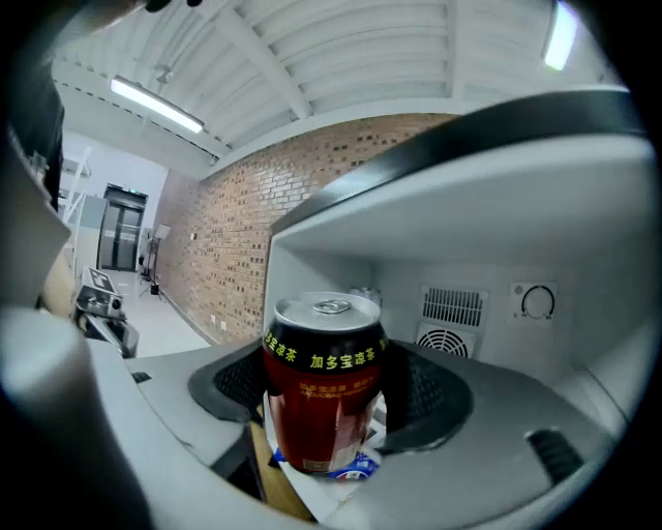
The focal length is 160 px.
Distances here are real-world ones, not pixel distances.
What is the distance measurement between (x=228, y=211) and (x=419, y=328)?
210.2cm

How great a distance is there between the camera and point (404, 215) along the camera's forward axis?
3.57 inches

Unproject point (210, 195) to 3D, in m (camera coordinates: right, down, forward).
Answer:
(-1.808, -1.013, 1.905)

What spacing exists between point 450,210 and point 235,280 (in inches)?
69.06

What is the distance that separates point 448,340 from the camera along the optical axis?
7.65 inches

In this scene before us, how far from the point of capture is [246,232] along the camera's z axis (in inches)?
57.20

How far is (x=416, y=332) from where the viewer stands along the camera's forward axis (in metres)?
0.239

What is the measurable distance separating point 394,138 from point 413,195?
1378 mm

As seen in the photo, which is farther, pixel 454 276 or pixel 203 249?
pixel 203 249

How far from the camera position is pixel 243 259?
1.437m

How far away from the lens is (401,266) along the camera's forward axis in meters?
0.270

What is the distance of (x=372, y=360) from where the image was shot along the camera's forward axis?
2.52 inches

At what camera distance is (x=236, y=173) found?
1.680m

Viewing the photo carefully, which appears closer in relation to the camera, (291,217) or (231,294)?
(291,217)

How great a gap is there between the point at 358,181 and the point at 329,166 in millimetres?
1306

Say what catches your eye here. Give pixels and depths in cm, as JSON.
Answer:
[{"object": "upright red can", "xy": [323, 383], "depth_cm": 5.6}]

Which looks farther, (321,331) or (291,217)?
(291,217)

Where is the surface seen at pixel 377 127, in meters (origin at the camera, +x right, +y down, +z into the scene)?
(0.385, -1.117, 1.032)
